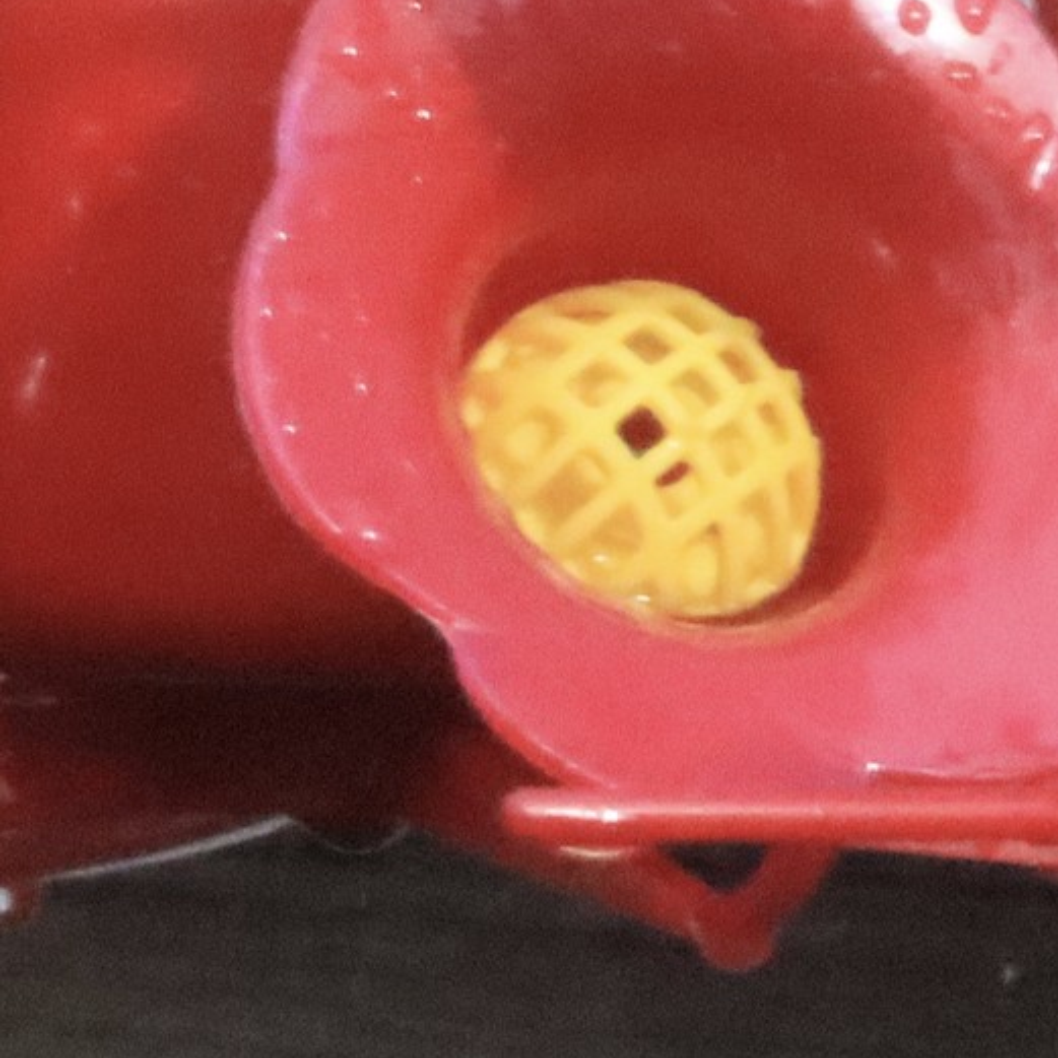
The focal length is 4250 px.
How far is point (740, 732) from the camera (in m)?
0.209
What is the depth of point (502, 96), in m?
0.234
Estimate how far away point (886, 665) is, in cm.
21.7
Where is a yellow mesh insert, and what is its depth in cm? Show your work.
Position in the image: (646, 445)
Opposite edges: (500, 329), (797, 567)
Size in the image = √((797 − 500)² + (567 − 329)²) = 381 px
Actual size ≈ 2.1 cm
Distance = focal length × actual size ÷ size in the image = 4250 × 2.1 ÷ 381 = 23.4 cm
